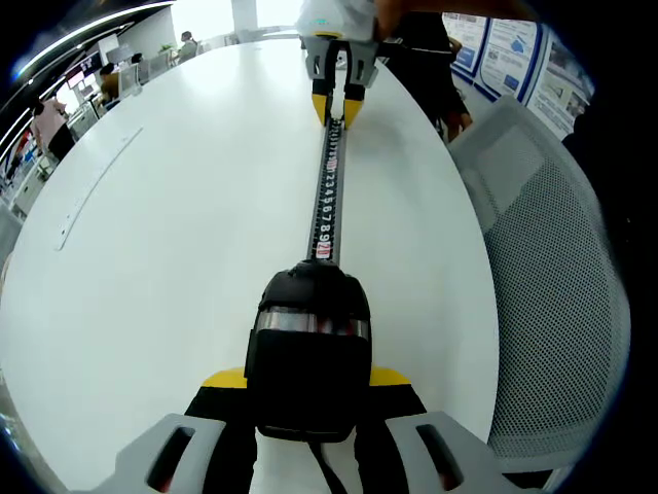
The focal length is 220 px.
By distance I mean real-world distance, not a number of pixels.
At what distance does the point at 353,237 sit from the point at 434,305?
0.090 metres

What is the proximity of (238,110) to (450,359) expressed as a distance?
43.5 cm

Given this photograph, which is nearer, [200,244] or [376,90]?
[200,244]

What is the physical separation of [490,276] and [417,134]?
24.1 centimetres

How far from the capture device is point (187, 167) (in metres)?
0.219

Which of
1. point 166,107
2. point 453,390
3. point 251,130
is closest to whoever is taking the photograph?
point 453,390

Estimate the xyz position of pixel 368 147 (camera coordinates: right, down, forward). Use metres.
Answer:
(0.067, -0.142, 0.243)

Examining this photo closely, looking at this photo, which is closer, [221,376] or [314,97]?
[221,376]

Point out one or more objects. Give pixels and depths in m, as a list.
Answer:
- tape measure case (313,339): 0.070 m

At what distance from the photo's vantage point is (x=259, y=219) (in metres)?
0.186

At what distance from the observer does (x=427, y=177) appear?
226 mm

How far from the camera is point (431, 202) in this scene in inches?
8.18

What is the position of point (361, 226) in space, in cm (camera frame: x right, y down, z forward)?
(4.1, -2.9, 18.7)

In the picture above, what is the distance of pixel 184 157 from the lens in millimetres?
229

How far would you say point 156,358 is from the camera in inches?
4.99

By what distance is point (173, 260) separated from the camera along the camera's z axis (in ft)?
0.539

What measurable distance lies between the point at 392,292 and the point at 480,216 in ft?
0.644

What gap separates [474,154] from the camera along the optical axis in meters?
0.243
